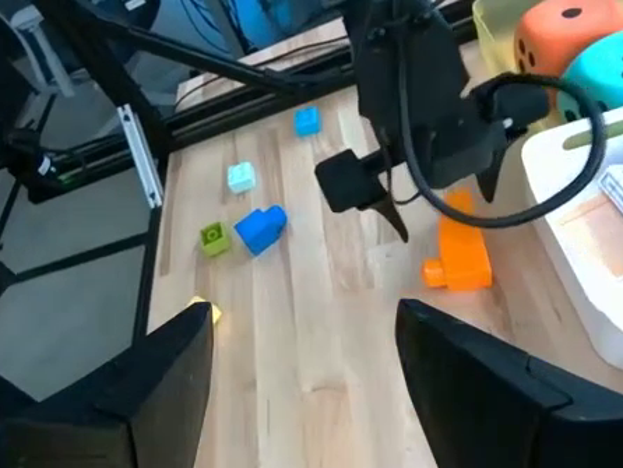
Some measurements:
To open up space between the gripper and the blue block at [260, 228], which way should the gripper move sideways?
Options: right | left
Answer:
right
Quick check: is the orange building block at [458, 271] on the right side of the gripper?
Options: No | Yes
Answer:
Yes
